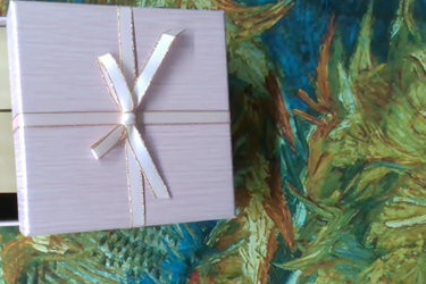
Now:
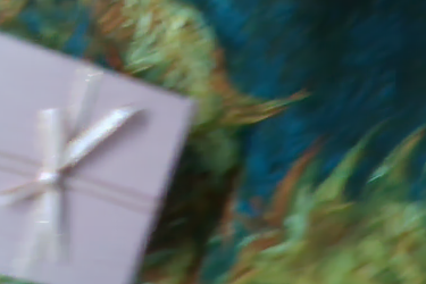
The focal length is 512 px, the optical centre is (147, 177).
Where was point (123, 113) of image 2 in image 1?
[169, 36]
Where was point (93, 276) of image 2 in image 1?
[199, 201]
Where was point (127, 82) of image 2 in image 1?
[160, 9]
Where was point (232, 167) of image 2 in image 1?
[268, 73]
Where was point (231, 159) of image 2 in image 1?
[264, 66]
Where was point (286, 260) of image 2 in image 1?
[353, 133]
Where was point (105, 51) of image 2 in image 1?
hidden
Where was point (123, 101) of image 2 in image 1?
[164, 28]
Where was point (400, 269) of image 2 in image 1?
out of view
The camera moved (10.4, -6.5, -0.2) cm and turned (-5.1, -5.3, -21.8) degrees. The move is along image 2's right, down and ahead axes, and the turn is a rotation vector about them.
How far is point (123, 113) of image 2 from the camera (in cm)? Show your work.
Match in image 1: (169, 36)
Lens distortion: small
With the camera's turn undone = (169, 36) rotated by (5.1, 5.3, 21.8) degrees = (279, 13)
Disparity in x = 279 − 123 = 156 px
Pixels from centre = 279 − 147 = 132 px
Depth = (focal length × move right − pixels from centre × move ahead) ÷ disparity = (512 × 10.4 − 132 × (-0.2)) ÷ 156 = (5324.8 − (-26.4)) ÷ 156 = 5351.2 ÷ 156 = 34.3 cm
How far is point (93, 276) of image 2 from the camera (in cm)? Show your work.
Match in image 1: (199, 201)
Lens distortion: small
With the camera's turn undone = (199, 201) rotated by (5.1, 5.3, 21.8) degrees = (242, 183)
Disparity in x = 242 − 93 = 149 px
Pixels from centre = 242 − 147 = 95 px
Depth = (focal length × move right − pixels from centre × move ahead) ÷ disparity = (512 × 10.4 − 95 × (-0.2)) ÷ 149 = (5324.8 − (-19)) ÷ 149 = 5343.8 ÷ 149 = 35.9 cm
